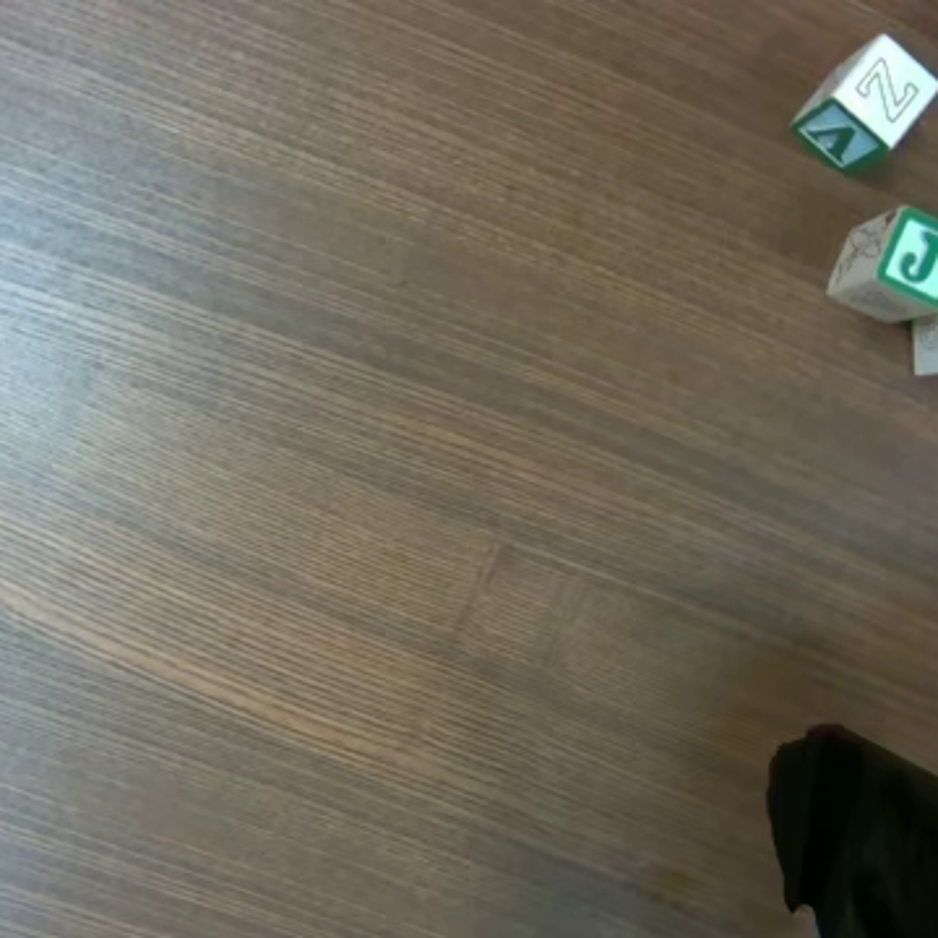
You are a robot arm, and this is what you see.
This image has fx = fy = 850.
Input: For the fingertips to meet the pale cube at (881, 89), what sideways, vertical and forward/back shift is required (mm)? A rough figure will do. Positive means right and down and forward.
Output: (+180, -63, +265)
